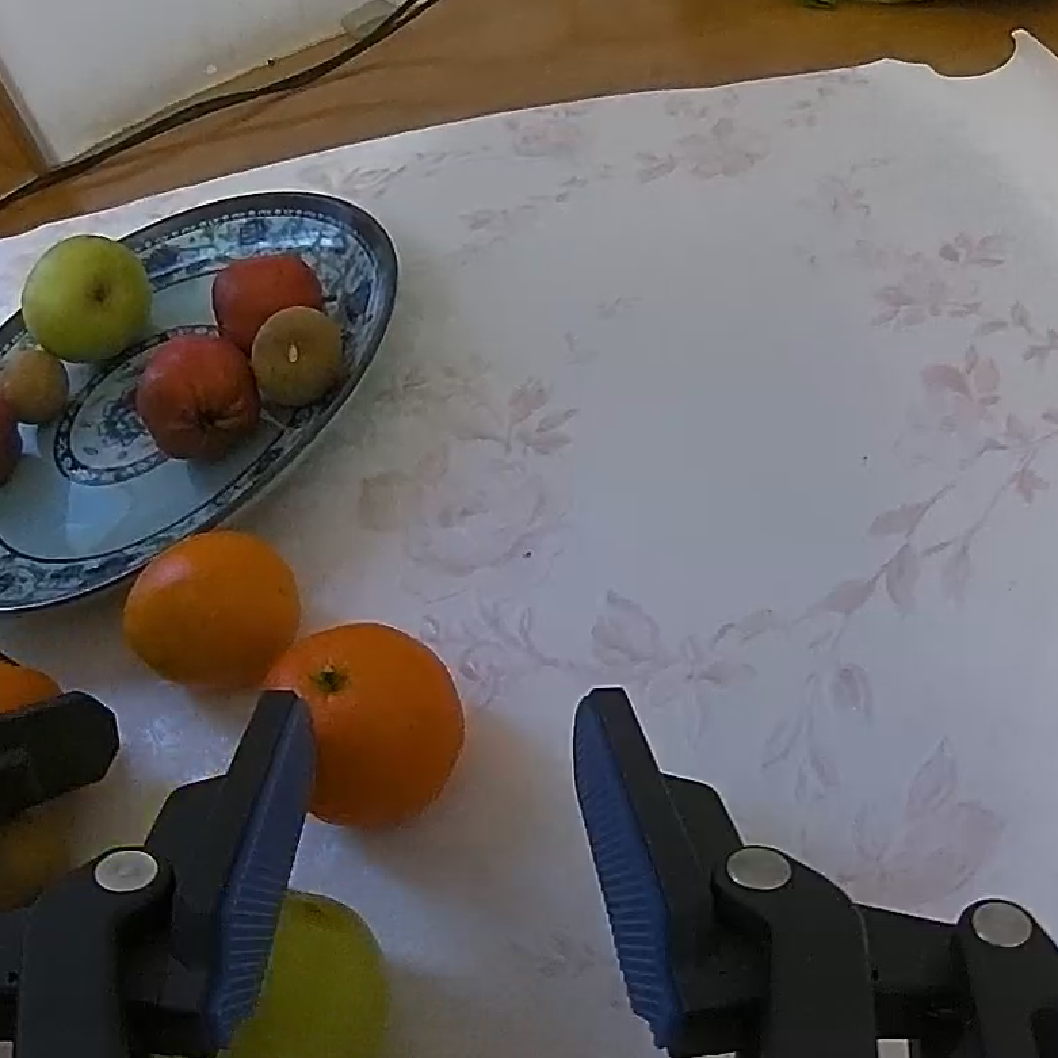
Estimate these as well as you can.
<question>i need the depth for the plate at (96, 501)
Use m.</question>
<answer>Roughly 0.218 m.</answer>
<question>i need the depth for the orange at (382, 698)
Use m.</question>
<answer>Roughly 0.130 m.</answer>
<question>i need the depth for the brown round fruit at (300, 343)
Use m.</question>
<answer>Roughly 0.201 m.</answer>
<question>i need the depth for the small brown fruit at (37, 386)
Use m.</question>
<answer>Roughly 0.239 m.</answer>
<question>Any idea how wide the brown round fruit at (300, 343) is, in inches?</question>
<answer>Best guess: 0.9 in.</answer>
